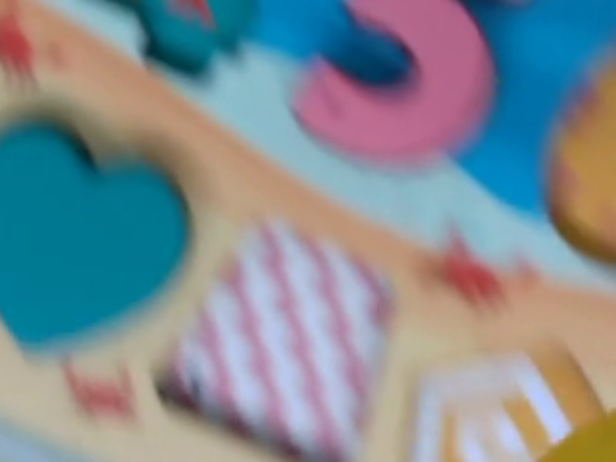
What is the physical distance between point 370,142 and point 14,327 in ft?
0.21

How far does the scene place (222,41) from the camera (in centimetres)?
17.9

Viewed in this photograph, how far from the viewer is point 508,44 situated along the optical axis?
0.18m

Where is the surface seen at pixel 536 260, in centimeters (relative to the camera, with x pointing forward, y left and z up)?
(18.3, -3.5, -0.5)

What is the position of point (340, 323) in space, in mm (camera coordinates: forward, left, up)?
(185, -5, -15)

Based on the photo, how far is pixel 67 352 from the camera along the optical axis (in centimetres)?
18.7

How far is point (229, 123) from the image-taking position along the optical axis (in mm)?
181

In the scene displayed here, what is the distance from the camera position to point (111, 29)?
0.18 metres

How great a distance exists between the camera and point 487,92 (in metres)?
0.18

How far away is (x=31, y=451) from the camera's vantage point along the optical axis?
0.627 feet

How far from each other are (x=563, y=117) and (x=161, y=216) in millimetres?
62

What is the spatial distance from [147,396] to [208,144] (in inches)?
1.70

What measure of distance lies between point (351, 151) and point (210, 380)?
0.144ft

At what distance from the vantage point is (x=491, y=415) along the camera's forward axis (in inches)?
7.34

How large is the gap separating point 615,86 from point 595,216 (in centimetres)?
2.0

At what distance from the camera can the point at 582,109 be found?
17.9cm

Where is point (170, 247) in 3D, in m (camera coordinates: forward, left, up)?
(0.178, 0.021, -0.003)

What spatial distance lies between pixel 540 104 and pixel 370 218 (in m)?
0.03
